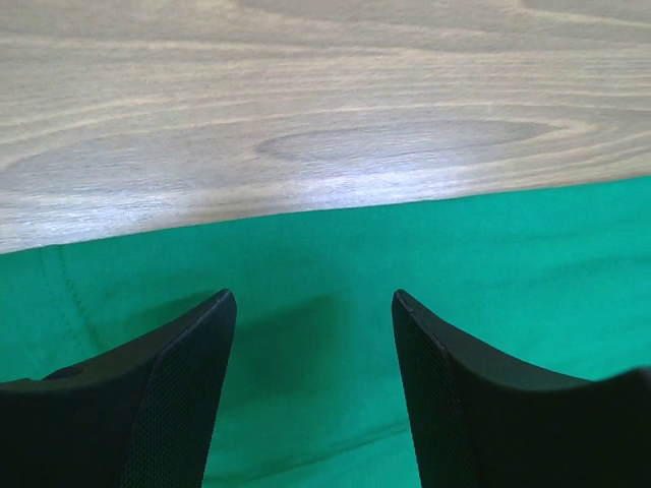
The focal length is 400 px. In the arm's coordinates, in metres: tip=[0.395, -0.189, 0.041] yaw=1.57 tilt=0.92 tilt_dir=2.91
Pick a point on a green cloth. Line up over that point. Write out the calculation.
Green cloth: pixel (541, 271)
Spot straight below the gripper: (299, 294)
Gap right in the picture ~ 0.125 m
Gap up in the picture ~ 0.007 m
Picture right, in the arm's axes = (cos(yaw), sin(yaw)) = (cos(1.57), sin(1.57)) = (0.001, 1.000)
Picture up, in the arm's axes = (-sin(yaw), cos(yaw)) = (-1.000, 0.001)
Move = gap right * picture right + gap up * picture up = 0.125 * (0.001, 1.000) + 0.007 * (-1.000, 0.001) = (-0.007, 0.125) m
Goal = tip + move = (0.395, -0.189) + (-0.007, 0.125) = (0.388, -0.064) m
Length of the move = sqrt((-0.007)**2 + 0.125**2) = 0.125 m
Lined up already (within 0.02 m)? 0.125 >= 0.02, so no
